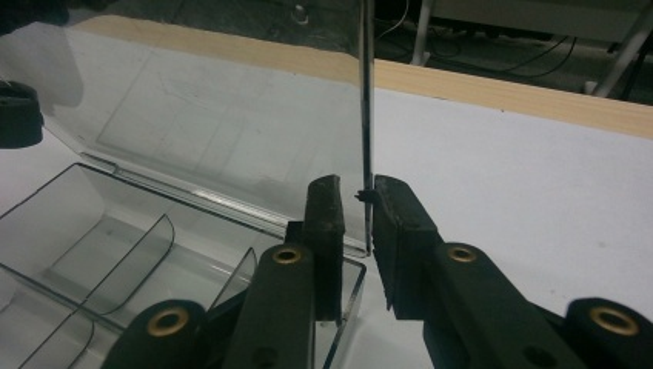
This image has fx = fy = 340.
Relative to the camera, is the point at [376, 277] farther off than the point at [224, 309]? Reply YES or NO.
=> YES.
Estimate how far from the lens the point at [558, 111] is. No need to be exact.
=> The camera is 13 in from the point at [558, 111].
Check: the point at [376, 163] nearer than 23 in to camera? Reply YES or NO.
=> YES.
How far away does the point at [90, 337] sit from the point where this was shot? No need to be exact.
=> It's 7 in away.
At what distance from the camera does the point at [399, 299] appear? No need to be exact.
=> Roughly 3 in from the viewpoint.
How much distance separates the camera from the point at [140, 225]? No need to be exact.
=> The depth is 9 in.
